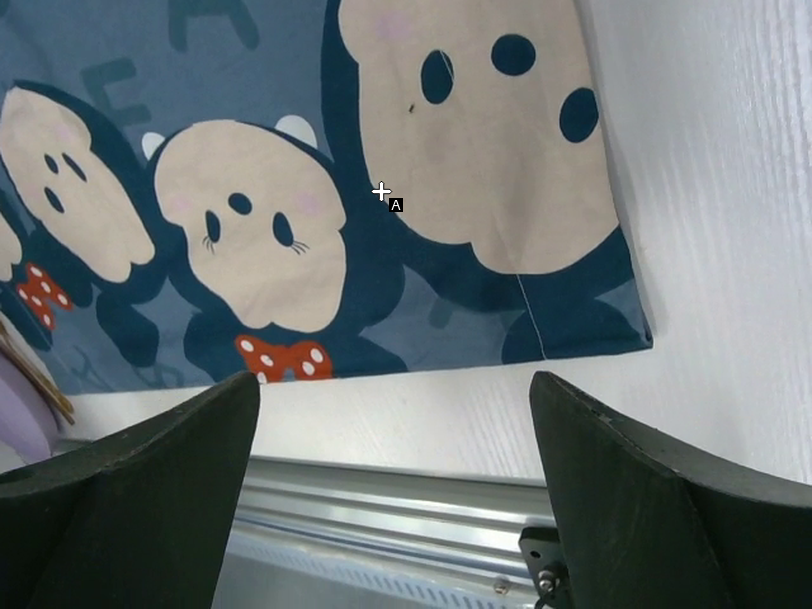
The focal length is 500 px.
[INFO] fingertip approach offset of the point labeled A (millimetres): 110
